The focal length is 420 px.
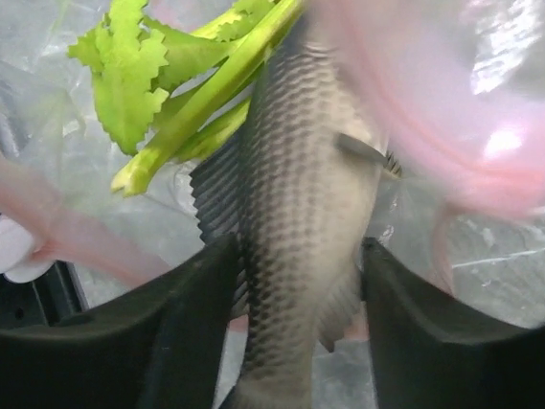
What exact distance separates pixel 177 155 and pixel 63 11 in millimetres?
198

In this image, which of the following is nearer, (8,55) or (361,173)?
(361,173)

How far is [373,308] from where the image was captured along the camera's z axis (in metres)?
0.12

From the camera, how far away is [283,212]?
131mm

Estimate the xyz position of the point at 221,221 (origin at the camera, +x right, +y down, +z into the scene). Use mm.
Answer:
(-17, 6, 146)

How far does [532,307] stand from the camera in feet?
0.63

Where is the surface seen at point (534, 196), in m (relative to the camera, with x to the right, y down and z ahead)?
(0.132, -0.004, 0.196)

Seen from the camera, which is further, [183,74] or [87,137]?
[87,137]

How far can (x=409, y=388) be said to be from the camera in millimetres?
71

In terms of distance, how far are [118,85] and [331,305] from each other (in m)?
0.10

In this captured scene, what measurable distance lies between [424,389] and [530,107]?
7.63 inches

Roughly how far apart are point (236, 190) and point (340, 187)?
0.04 metres

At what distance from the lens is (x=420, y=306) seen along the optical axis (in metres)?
0.08

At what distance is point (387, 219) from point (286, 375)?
11.0cm

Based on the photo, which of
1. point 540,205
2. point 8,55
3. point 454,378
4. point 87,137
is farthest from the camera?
point 8,55

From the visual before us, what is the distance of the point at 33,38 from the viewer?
29.4cm

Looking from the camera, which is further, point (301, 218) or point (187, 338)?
point (301, 218)

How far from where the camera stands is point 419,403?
0.07 metres

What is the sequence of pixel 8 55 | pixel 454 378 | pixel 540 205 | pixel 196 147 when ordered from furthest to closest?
pixel 8 55 → pixel 540 205 → pixel 196 147 → pixel 454 378

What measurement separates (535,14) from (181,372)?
0.24 m

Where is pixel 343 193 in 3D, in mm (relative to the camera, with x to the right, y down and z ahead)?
(23, -3, 131)

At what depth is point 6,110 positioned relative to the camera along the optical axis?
0.29 metres

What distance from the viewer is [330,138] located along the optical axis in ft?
0.42
